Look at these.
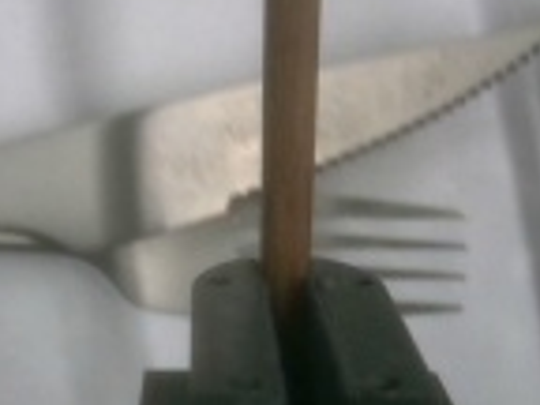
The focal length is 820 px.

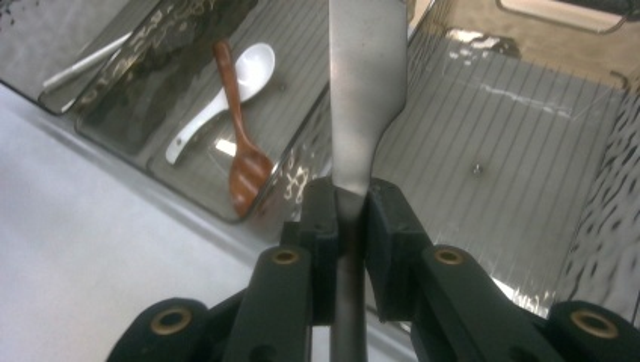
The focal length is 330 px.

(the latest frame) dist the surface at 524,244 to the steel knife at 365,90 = 199 mm
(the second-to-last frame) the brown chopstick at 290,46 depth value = 80 mm
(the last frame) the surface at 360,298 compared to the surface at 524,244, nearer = The surface at 360,298
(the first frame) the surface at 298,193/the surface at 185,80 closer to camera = The surface at 298,193
